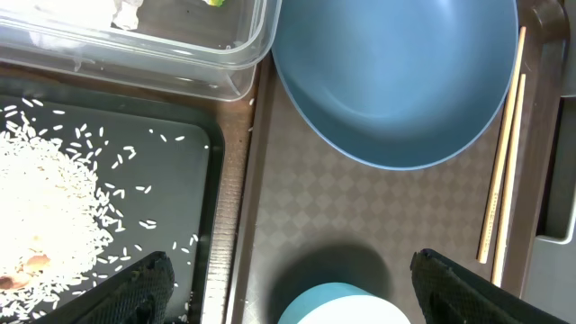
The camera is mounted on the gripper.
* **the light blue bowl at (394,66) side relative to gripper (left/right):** right
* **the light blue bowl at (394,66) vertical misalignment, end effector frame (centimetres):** 3 up
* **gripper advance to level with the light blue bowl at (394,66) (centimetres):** 20
